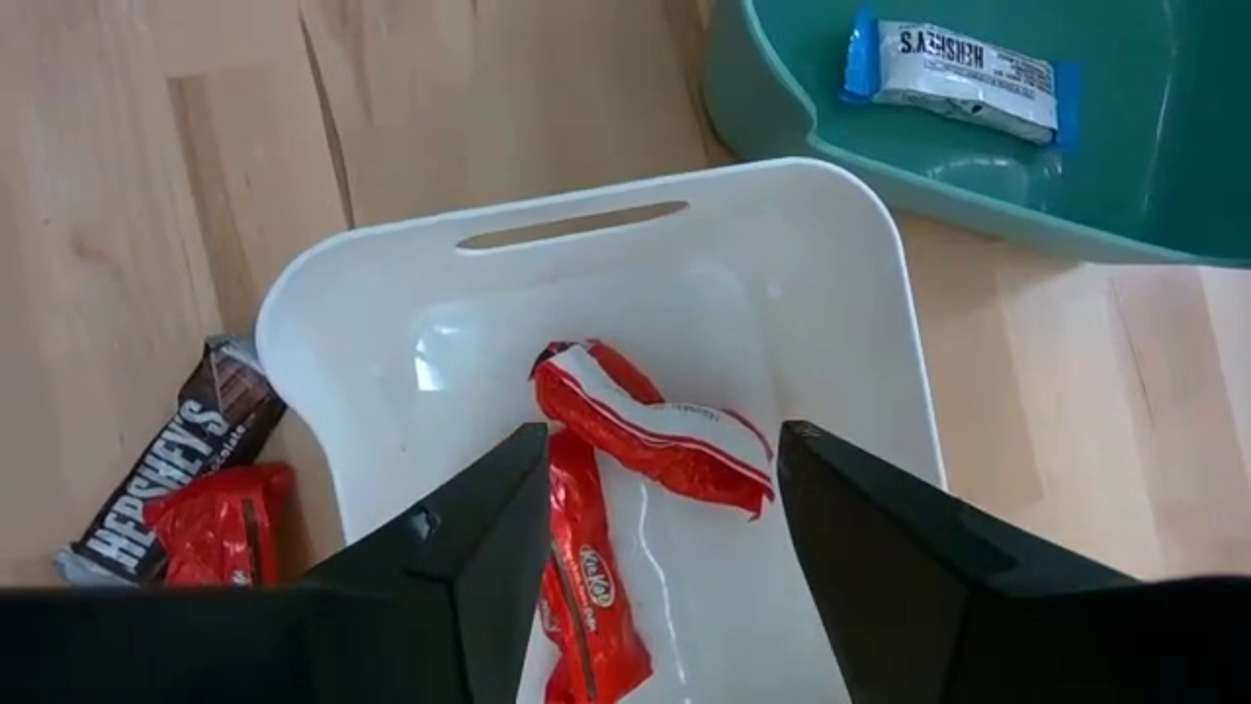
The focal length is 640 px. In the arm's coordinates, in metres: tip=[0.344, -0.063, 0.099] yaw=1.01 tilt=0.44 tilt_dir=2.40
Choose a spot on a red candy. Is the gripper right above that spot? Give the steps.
Red candy: at (217, 532)
Where the gripper would land: (634, 431)
Offset right in the image ≈ -0.116 m
Offset up in the image ≈ -0.028 m
Image right, in the arm's axes = (cos(yaw), sin(yaw)) = (cos(1.01), sin(1.01)) = (0.532, 0.847)
Image up, in the arm's axes = (-sin(yaw), cos(yaw)) = (-0.847, 0.532)
Move = offset right · image right + offset up · image up = -0.116 · (0.532, 0.847) + (-0.028) · (-0.847, 0.532) = (-0.038, -0.113) m
Target = tip + move = (0.344, -0.063) + (-0.038, -0.113) = (0.306, -0.176) m
Length of the move = √((-0.038)² + (-0.113)²) = 0.119 m
Lined up (within 0.02 m)? 0.119 ≥ 0.02, so no
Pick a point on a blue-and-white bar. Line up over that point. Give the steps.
Blue-and-white bar: at (958, 77)
Where the gripper would land: (634, 431)
Offset right in the image ≈ 0.109 m
Offset up in the image ≈ 0.114 m
Image right, in the arm's axes = (cos(yaw), sin(yaw)) = (cos(1.01), sin(1.01)) = (0.532, 0.847)
Image up, in the arm's axes = (-sin(yaw), cos(yaw)) = (-0.847, 0.532)
Move = offset right · image right + offset up · image up = 0.109 · (0.532, 0.847) + 0.114 · (-0.847, 0.532) = (-0.039, 0.153) m
Target = tip + move = (0.344, -0.063) + (-0.039, 0.153) = (0.305, 0.090) m
Length of the move = √((-0.039)² + 0.153²) = 0.158 m
Lined up before the move (within 0.02 m)? 0.158 ≥ 0.02, so no
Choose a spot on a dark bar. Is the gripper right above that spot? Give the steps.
Dark bar: at (178, 470)
Where the gripper would land: (634, 431)
Offset right in the image ≈ -0.132 m
Offset up in the image ≈ -0.012 m
Image right, in the arm's axes = (cos(yaw), sin(yaw)) = (cos(1.01), sin(1.01)) = (0.532, 0.847)
Image up, in the arm's axes = (-sin(yaw), cos(yaw)) = (-0.847, 0.532)
Move = offset right · image right + offset up · image up = -0.132 · (0.532, 0.847) + (-0.012) · (-0.847, 0.532) = (-0.060, -0.118) m
Target = tip + move = (0.344, -0.063) + (-0.060, -0.118) = (0.284, -0.181) m
Length of the move = √((-0.060)² + (-0.118)²) = 0.132 m
Lined up (within 0.02 m)? 0.132 ≥ 0.02, so no
